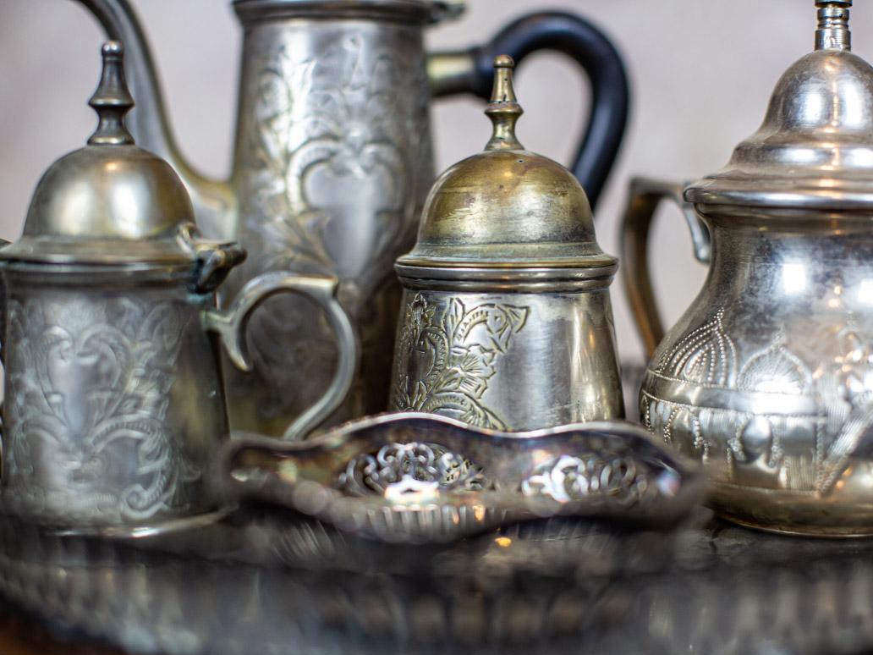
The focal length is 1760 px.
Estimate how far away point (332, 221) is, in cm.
66.5
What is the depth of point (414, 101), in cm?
68.9
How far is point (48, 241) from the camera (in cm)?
56.6
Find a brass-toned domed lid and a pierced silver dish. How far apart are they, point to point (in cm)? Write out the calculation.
Brass-toned domed lid: at (504, 206), depth ≈ 57.4 cm
Pierced silver dish: at (462, 474), depth ≈ 56.1 cm
Offset in the image plane ≈ 8.8 cm
Depth offset = 57.4 - 56.1 = 1.3 cm
Distance = √(offset in the image plane² + depth offset²) = √(8.8² + 1.3²) = 8.9 cm
